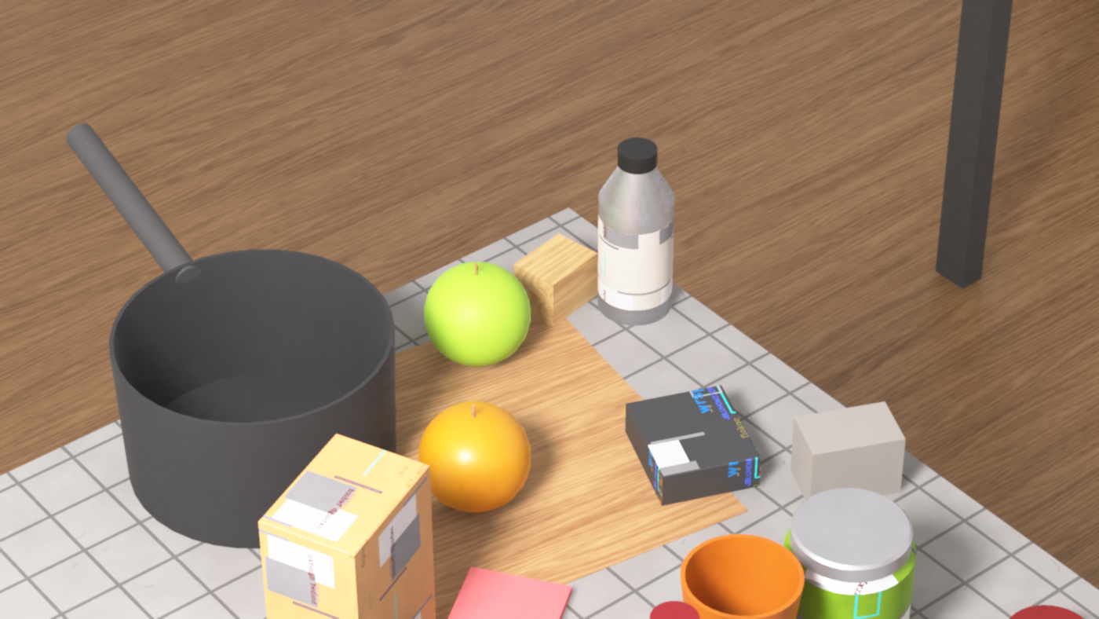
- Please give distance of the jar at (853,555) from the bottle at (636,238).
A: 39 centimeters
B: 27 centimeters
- A: 39 centimeters
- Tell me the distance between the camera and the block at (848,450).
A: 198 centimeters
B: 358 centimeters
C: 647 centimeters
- A: 198 centimeters
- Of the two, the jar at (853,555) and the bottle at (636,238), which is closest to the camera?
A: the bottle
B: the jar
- B: the jar
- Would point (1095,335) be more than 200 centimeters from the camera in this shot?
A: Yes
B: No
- A: Yes
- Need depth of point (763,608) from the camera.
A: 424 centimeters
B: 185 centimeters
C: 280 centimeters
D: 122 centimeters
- B: 185 centimeters
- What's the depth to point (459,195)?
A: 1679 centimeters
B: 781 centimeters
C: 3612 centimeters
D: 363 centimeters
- D: 363 centimeters
